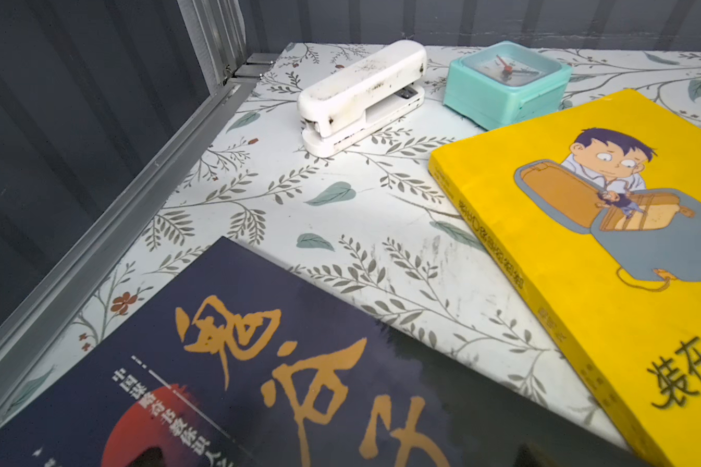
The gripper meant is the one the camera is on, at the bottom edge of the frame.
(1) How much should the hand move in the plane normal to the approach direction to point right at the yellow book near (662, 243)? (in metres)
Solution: It's 0.15 m right and 0.02 m up in the gripper's frame.
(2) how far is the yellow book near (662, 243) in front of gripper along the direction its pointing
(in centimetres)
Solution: Still 9 cm.
